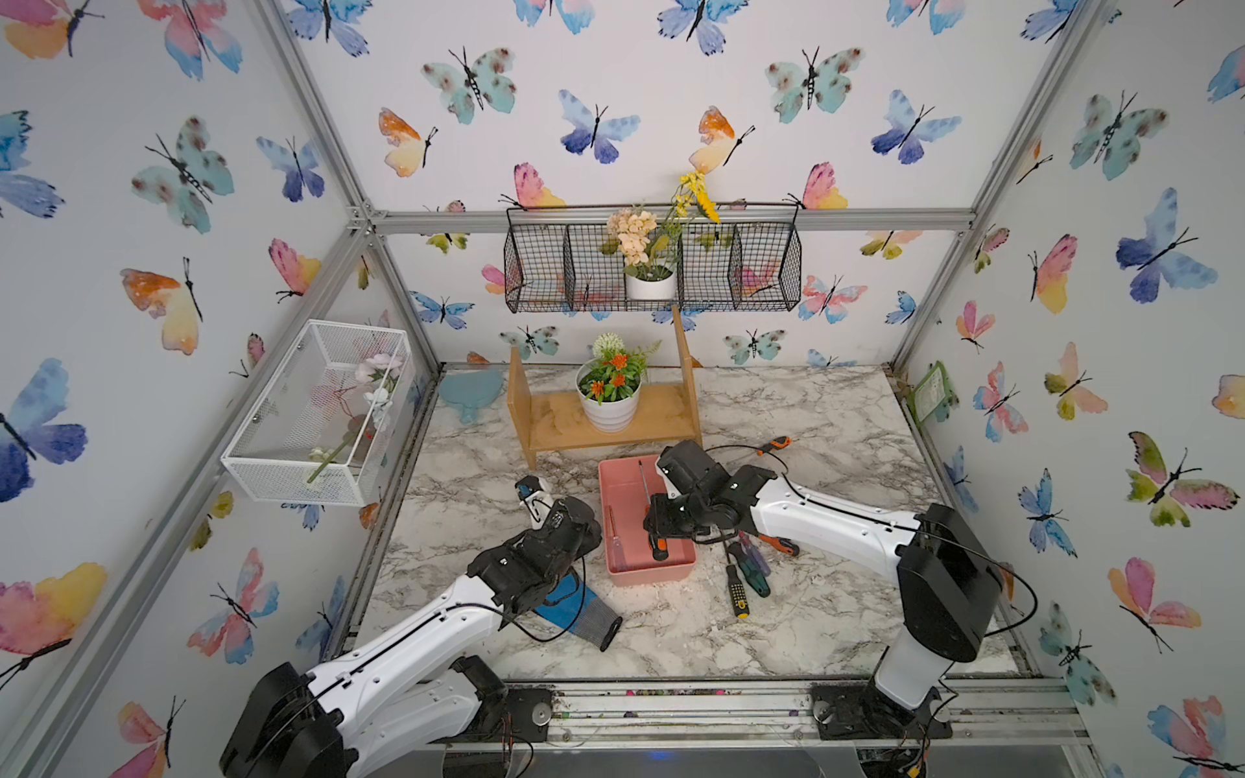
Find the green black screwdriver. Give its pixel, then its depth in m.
(751, 574), 0.870 m
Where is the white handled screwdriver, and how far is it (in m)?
(617, 559), 0.906 m
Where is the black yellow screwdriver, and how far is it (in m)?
(740, 598), 0.847 m
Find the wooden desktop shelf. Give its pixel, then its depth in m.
(666, 413), 1.049 m
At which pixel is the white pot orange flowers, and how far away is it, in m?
(609, 384), 0.901 m
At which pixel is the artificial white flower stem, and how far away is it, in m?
(379, 367), 0.769 m
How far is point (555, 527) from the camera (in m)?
0.61
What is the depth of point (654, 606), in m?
0.86
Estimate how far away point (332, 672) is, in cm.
44.0
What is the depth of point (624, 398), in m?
0.92
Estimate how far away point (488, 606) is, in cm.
53.3
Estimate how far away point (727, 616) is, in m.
0.85
